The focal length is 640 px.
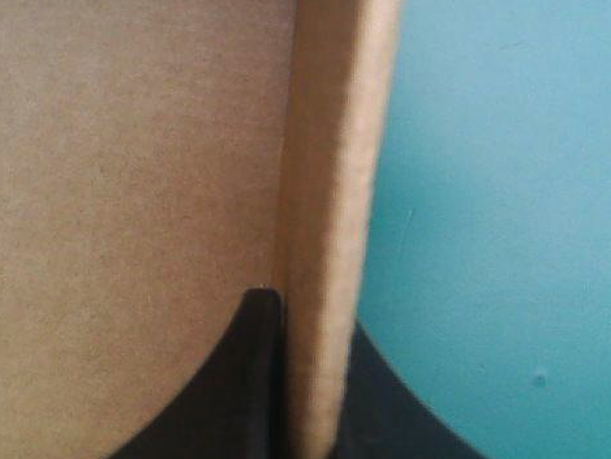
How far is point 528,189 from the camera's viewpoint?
0.668ft

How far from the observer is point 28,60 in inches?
6.87

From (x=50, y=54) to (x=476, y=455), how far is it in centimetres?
15.3

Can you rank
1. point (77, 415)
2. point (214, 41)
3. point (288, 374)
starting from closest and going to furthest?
point (288, 374) < point (214, 41) < point (77, 415)

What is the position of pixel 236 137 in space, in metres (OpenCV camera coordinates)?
(-0.019, -0.026, 0.178)

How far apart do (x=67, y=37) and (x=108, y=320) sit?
8.3cm

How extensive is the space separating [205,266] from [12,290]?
0.192 feet

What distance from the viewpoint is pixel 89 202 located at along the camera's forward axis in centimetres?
18.5

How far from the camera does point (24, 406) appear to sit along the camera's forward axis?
203 mm

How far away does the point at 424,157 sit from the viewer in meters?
0.203

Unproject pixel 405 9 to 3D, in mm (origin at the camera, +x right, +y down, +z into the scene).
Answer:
(31, -68, 194)

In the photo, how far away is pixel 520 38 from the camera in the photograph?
194 mm

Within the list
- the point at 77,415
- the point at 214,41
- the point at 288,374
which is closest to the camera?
the point at 288,374

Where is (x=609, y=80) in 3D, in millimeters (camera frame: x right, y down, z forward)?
(92, -45, 195)

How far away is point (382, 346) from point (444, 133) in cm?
7.2

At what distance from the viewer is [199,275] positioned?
0.621 ft

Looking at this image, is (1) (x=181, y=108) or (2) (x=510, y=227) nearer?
(1) (x=181, y=108)

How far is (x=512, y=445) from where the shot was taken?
222 mm

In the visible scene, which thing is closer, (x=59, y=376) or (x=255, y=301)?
(x=255, y=301)

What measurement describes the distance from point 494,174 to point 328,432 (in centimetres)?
14.1

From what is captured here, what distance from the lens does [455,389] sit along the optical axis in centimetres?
21.9

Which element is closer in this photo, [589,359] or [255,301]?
[255,301]

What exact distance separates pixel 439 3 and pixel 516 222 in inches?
2.85
